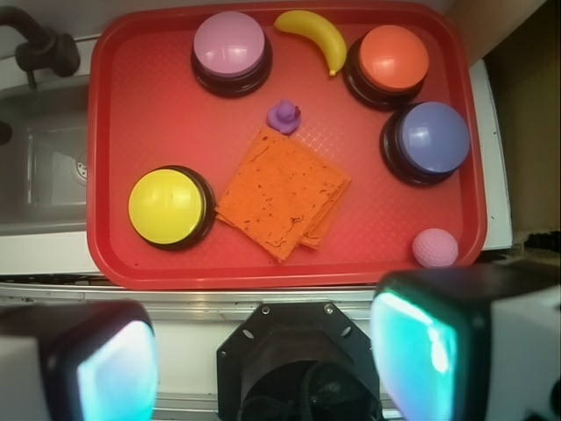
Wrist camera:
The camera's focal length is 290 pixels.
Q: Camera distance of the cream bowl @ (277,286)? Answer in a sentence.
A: I don't see the cream bowl anywhere in the frame.
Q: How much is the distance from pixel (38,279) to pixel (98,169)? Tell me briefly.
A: About 5.4 in.
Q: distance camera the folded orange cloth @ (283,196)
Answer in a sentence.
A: It's about 11.0 in away.
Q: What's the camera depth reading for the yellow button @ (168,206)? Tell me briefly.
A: Estimated at 10.4 in.
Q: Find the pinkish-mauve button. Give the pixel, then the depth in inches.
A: (230,48), 10.8 in
